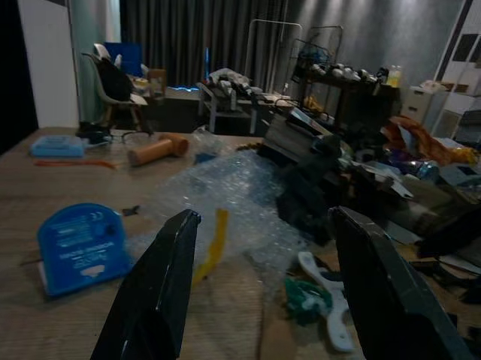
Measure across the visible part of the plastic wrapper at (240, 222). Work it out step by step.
Real size ≈ 14.7 cm
Opposite edges: (188, 169), (286, 269)
Size in the image = sqrt((286 - 188)^2 + (269 - 169)^2) = 140 px
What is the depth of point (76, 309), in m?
0.25
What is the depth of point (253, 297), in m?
0.28
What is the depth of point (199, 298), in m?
0.27
